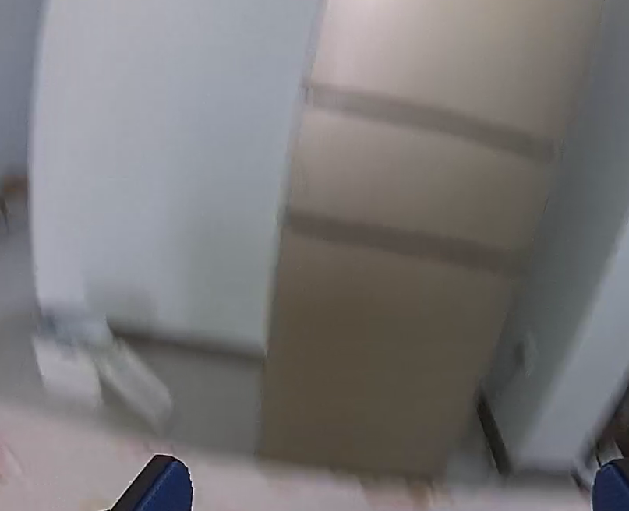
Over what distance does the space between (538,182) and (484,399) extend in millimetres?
978

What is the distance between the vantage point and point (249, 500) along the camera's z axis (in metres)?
0.304

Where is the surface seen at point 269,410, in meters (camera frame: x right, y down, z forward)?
(-0.115, 0.368, 1.106)

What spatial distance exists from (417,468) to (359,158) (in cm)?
82.3

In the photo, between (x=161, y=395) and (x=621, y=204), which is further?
(x=161, y=395)

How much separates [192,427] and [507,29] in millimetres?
1303

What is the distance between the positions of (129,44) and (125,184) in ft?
1.445

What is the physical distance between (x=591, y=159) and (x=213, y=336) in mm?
1345

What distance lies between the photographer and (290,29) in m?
1.261

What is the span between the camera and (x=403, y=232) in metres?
0.925

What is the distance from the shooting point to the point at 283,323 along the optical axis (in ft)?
3.324

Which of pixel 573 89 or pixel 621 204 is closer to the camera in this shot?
pixel 573 89

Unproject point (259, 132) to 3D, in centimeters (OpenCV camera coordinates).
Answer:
(-16.6, -36.4, 137.6)

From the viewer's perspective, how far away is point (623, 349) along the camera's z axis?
1.092 metres

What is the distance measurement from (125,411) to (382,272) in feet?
3.011

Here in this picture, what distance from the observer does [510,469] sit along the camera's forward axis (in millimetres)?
1275

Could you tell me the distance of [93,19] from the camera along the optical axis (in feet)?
4.092

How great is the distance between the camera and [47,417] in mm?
336

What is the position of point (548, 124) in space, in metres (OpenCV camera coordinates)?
(0.440, -0.269, 0.828)

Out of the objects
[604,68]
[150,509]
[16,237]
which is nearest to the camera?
[150,509]

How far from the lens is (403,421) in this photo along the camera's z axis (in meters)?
1.100

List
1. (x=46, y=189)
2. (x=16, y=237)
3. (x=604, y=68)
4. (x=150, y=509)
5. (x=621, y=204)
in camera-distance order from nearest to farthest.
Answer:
(x=150, y=509)
(x=621, y=204)
(x=604, y=68)
(x=46, y=189)
(x=16, y=237)

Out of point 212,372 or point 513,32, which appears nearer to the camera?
point 513,32
